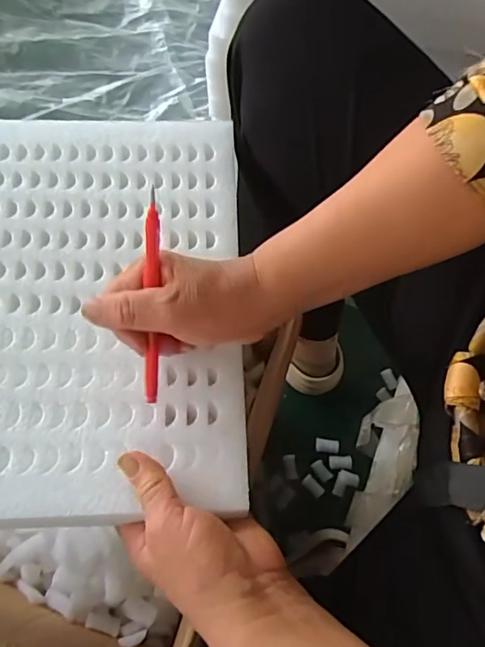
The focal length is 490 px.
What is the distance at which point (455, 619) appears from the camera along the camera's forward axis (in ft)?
1.553

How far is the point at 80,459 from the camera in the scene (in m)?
0.322

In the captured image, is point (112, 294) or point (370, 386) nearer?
point (112, 294)

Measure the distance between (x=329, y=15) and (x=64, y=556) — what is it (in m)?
0.497

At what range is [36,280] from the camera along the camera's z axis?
15.23 inches

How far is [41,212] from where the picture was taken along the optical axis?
41.6 cm

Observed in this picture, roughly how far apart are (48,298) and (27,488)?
0.143m

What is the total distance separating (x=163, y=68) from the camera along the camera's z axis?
0.974 m

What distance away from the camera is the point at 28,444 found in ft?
1.067

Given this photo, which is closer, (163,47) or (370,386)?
(370,386)

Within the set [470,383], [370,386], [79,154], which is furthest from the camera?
[370,386]

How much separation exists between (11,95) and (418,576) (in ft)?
3.400

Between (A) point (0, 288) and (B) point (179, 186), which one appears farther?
(B) point (179, 186)

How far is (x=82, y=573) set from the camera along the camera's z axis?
422 mm

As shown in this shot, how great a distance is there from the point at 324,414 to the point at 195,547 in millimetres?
463

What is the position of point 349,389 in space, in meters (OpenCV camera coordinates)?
(0.158, 0.097, 0.727)

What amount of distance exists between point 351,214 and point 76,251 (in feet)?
0.749

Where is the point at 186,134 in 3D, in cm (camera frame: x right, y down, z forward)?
(-5.2, -17.4, 45.2)

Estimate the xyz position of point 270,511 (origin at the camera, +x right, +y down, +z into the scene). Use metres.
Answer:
(0.037, 0.248, 0.651)

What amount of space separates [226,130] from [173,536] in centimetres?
34.9

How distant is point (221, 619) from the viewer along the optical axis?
10.10 inches

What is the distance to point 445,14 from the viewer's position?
49.3 centimetres

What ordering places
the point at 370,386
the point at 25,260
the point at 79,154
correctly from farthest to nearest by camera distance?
the point at 370,386 > the point at 79,154 > the point at 25,260
